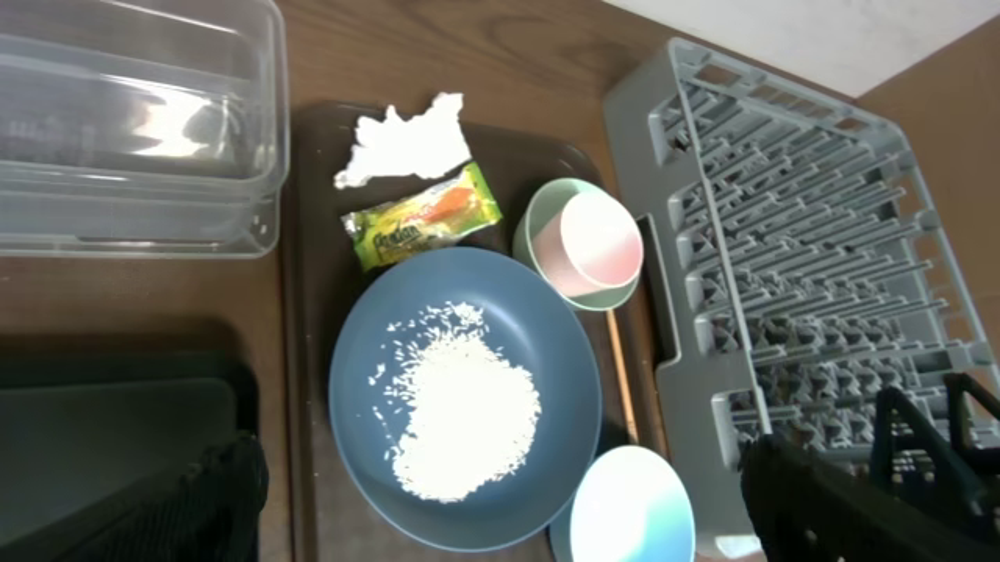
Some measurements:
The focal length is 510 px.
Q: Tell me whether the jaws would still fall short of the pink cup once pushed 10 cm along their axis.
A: yes
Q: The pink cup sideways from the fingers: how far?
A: 6.4 cm to the right
